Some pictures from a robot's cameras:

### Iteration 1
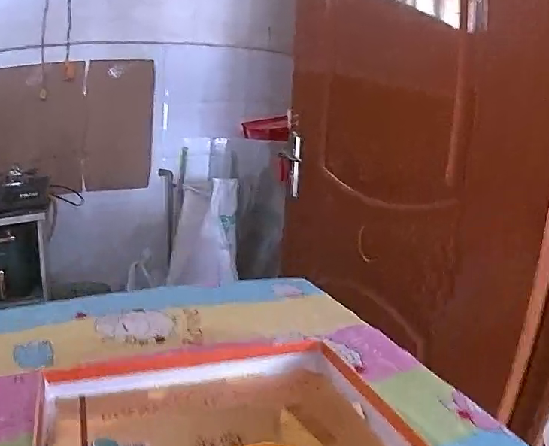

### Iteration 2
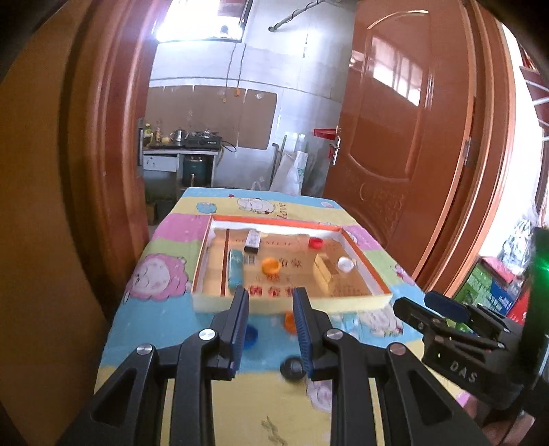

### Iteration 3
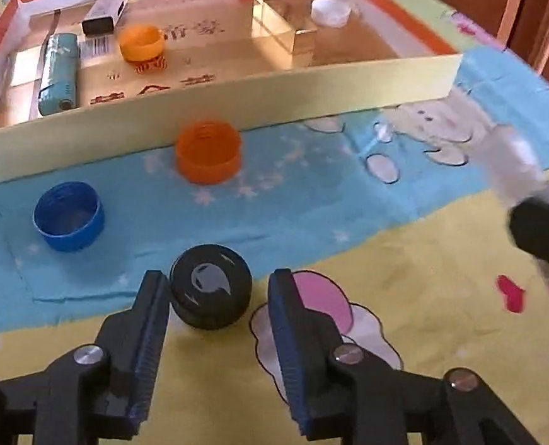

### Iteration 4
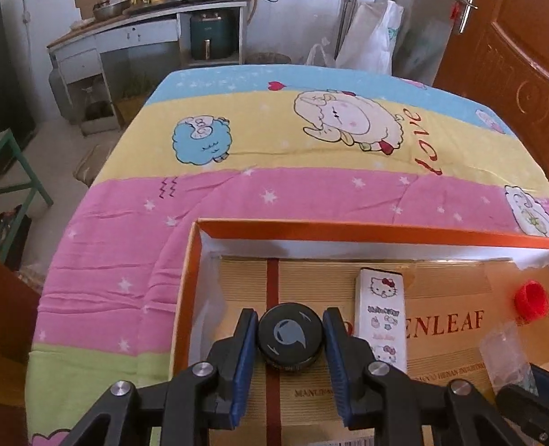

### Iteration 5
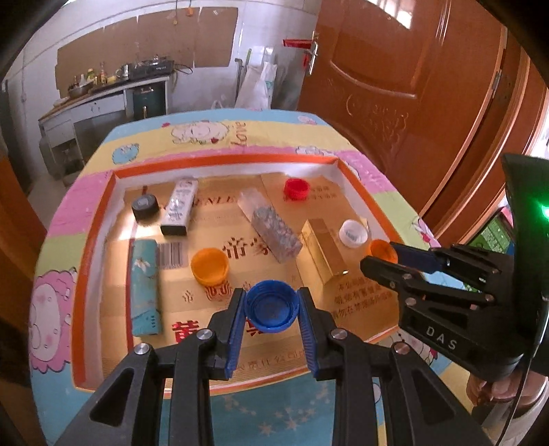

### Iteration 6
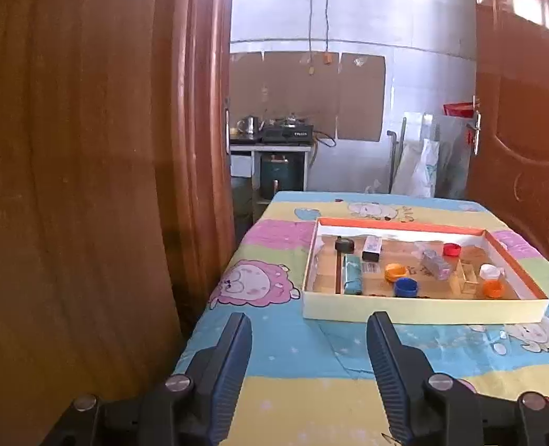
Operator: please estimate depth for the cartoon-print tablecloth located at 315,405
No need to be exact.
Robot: Approximately 9 inches.
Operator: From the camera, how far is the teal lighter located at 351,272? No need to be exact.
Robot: Approximately 15 inches.
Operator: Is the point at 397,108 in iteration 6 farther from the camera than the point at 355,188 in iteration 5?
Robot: Yes.
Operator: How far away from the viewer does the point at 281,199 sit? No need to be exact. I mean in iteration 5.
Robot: Approximately 9 inches.
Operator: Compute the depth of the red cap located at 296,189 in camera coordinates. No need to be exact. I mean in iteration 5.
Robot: Approximately 10 inches.
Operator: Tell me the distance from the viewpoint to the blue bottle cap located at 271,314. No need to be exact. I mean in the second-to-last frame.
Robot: Approximately 4 inches.
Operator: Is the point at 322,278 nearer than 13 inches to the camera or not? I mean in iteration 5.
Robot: Yes.
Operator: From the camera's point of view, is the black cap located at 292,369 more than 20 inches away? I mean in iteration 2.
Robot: No.
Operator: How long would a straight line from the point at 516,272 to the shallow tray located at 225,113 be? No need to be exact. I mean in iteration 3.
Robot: Approximately 6 inches.
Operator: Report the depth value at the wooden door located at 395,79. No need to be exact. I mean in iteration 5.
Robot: Approximately 17 inches.
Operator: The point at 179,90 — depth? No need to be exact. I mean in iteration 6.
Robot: Approximately 13 inches.
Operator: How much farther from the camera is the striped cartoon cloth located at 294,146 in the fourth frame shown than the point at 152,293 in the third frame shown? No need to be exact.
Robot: 5 inches.
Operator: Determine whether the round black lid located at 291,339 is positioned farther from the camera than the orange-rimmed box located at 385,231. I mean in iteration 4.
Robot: No.
